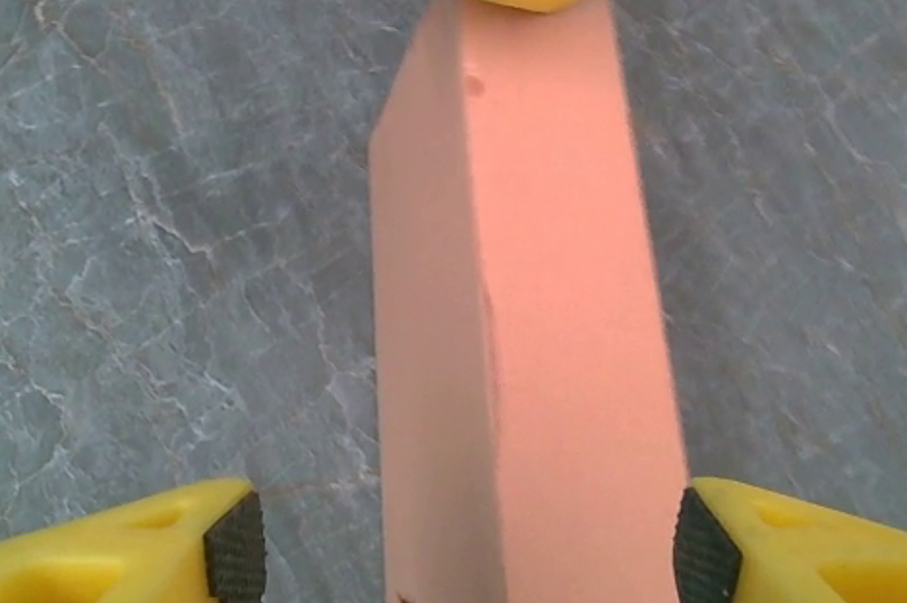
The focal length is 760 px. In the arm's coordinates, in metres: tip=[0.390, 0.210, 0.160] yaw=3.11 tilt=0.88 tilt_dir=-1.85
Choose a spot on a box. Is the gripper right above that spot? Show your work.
Box: pixel (536, 314)
Going straight down, the gripper lands at: (331, 530)
Offset right in the image ≈ 0.026 m
Offset up in the image ≈ 0.039 m
Image right, in the arm's axes = (cos(yaw), sin(yaw)) = (cos(3.11), sin(3.11)) = (-1.000, 0.032)
Image up, in the arm's axes = (-sin(yaw), cos(yaw)) = (-0.032, -1.000)
Move = offset right * image right + offset up * image up = 0.026 * (-1.000, 0.032) + 0.039 * (-0.032, -1.000) = (-0.027, -0.038) m
Target = tip + move = (0.390, 0.210) + (-0.027, -0.038) = (0.363, 0.172) m
Distance to move = sqrt((-0.027)^2 + (-0.038)^2) = 0.047 m
Lined up (within 0.02 m)? 0.047 >= 0.02, so no
